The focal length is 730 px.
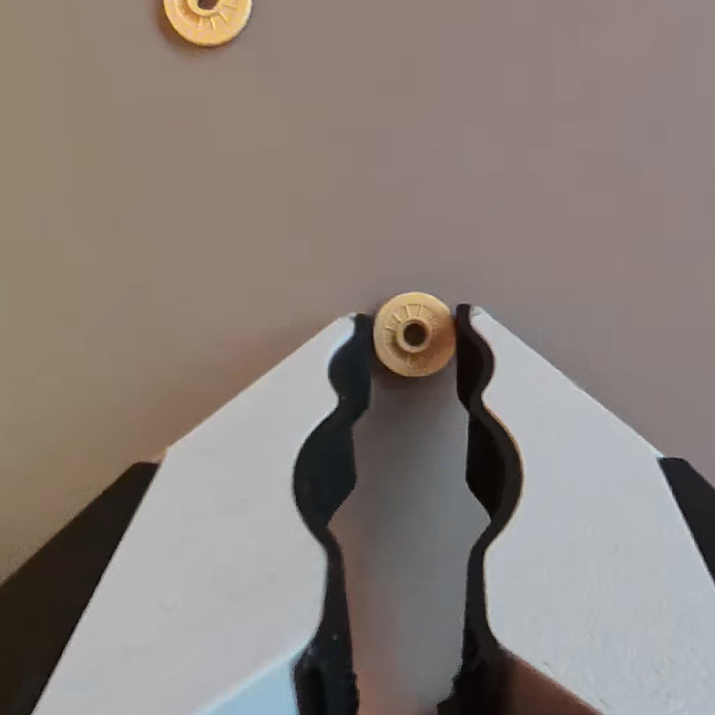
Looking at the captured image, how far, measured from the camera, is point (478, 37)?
0.15 m

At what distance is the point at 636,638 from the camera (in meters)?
0.07

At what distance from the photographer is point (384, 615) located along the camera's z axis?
0.522 feet

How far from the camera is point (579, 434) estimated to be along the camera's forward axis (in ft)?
0.32

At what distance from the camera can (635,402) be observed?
15.0cm

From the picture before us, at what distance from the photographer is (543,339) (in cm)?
15.2

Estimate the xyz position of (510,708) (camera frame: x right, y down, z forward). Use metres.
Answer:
(0.015, 0.034, 0.069)

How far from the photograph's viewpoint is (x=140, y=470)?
9.7 centimetres

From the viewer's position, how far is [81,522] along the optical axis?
89mm

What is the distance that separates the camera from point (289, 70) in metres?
0.16
